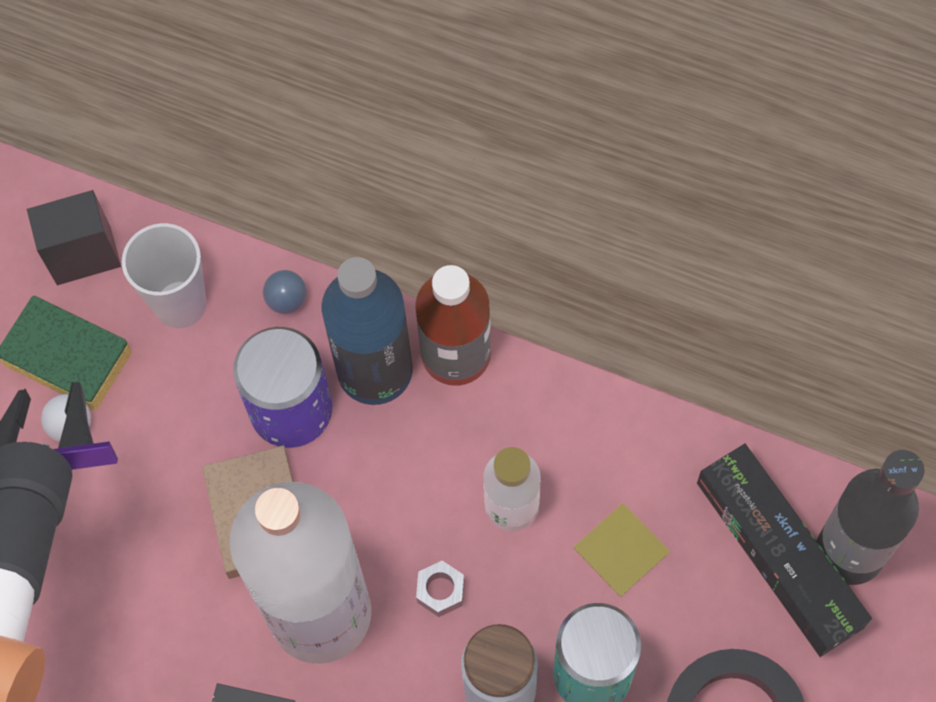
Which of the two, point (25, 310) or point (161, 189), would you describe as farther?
point (161, 189)

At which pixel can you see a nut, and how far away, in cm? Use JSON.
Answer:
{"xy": [434, 574], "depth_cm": 156.6}

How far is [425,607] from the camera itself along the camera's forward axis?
61.69 inches

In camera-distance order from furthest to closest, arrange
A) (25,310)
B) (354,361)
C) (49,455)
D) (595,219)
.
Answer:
1. (595,219)
2. (25,310)
3. (354,361)
4. (49,455)

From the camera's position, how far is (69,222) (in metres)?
1.62

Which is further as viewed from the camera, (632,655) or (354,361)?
(354,361)

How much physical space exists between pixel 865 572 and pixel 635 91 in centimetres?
130.2

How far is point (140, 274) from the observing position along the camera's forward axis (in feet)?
5.34

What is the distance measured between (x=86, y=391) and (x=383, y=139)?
1.14 m

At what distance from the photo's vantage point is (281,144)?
2.69 m

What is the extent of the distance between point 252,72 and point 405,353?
49.13 inches

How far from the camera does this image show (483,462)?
161.8cm

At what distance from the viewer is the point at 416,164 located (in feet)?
8.76

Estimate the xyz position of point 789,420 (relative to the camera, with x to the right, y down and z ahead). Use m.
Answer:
(0.438, 0.095, 2.514)

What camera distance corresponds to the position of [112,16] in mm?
2769

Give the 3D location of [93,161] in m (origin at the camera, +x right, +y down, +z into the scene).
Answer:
(-0.543, -0.274, 2.681)

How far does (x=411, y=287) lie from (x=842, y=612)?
1182 mm

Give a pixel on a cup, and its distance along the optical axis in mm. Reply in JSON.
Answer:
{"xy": [166, 270], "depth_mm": 1661}

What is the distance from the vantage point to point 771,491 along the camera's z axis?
1.56 m
